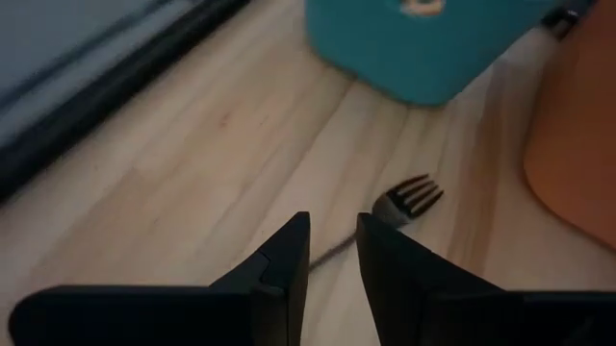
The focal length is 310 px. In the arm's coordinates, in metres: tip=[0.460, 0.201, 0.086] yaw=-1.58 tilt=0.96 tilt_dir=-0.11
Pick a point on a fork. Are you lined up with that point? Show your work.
Fork: at (411, 197)
Where the gripper would land if lowered straight down: (306, 293)
Gap right in the image ≈ 0.071 m
Gap up in the image ≈ 0.063 m
Image right, in the arm's axes = (cos(yaw), sin(yaw)) = (cos(-1.58), sin(-1.58)) = (-0.009, -1.000)
Image up, in the arm's axes = (-sin(yaw), cos(yaw)) = (1.000, -0.009)
Move = gap right * image right + gap up * image up = 0.071 * (-0.009, -1.000) + 0.063 * (1.000, -0.009) = (0.062, -0.072) m
Goal = tip + move = (0.460, 0.201) + (0.062, -0.072) = (0.522, 0.129) m
Distance to move = sqrt(0.062^2 + (-0.072)^2) = 0.095 m
Lined up (within 0.02 m)? 0.095 >= 0.02, so no
